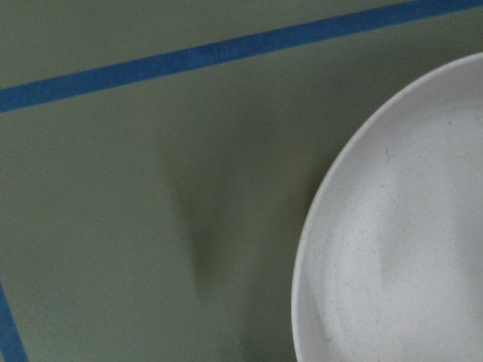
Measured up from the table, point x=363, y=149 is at 17 millimeters.
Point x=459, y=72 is 26 millimeters above the table.
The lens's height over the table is 172 millimeters.
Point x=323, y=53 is 0 millimeters above the table.
